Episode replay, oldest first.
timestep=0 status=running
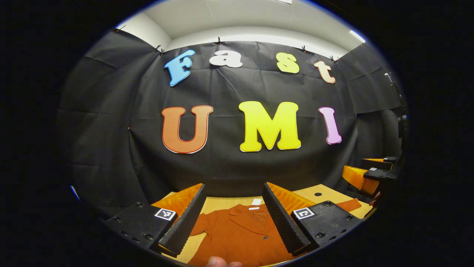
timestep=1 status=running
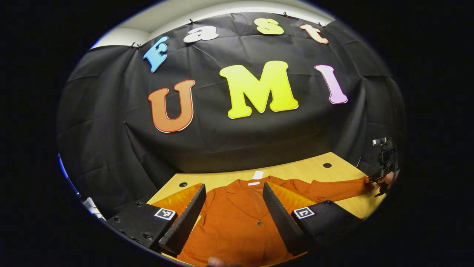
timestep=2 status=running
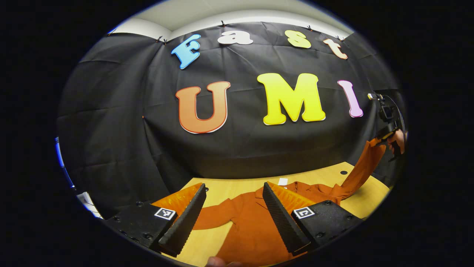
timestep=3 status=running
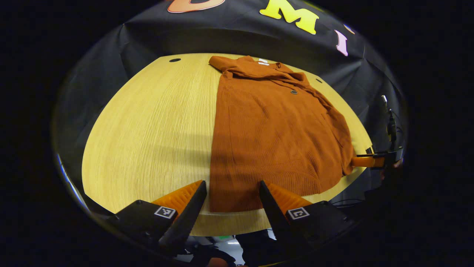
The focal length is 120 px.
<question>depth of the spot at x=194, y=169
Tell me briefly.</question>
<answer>It's 15.0 centimetres away.</answer>
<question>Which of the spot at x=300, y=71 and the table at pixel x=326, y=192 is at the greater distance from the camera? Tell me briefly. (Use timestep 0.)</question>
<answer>The spot at x=300, y=71 is further away.</answer>
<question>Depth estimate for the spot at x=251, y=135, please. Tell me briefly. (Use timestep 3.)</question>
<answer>Its depth is about 19.1 centimetres.</answer>
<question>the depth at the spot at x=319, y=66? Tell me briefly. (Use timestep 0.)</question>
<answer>The camera is 62.9 centimetres from the spot at x=319, y=66.</answer>
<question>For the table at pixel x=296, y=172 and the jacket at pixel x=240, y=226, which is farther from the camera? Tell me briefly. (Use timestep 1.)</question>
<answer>The table.</answer>
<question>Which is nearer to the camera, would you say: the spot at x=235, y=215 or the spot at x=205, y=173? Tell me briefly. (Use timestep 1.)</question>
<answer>The spot at x=235, y=215 is closest.</answer>
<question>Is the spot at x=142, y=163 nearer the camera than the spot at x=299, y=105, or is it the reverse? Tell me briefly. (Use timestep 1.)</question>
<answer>The spot at x=299, y=105 is nearer the lens.</answer>
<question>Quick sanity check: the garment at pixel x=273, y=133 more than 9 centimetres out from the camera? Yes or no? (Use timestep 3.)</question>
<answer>yes</answer>
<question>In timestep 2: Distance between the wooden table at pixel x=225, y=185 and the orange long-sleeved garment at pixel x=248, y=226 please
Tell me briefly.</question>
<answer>About 34.9 centimetres.</answer>
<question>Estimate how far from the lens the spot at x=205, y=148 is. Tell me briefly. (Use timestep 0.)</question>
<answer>It's 61.2 centimetres away.</answer>
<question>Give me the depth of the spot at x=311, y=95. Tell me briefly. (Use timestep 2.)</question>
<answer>It's about 50.2 centimetres away.</answer>
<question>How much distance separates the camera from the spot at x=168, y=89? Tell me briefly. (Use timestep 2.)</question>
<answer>That's 59.3 centimetres.</answer>
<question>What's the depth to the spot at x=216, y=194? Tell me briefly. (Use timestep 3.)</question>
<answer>Looks like 13.3 centimetres.</answer>
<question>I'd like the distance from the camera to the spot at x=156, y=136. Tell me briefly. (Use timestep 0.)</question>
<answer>I'd say 59.2 centimetres.</answer>
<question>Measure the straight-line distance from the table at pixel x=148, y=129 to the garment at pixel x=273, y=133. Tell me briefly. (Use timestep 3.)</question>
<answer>About 22.5 centimetres, straight-line.</answer>
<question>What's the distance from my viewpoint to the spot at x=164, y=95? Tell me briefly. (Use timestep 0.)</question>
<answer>The depth is 62.9 centimetres.</answer>
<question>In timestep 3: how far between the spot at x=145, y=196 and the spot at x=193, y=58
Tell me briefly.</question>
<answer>Just about 54.8 centimetres.</answer>
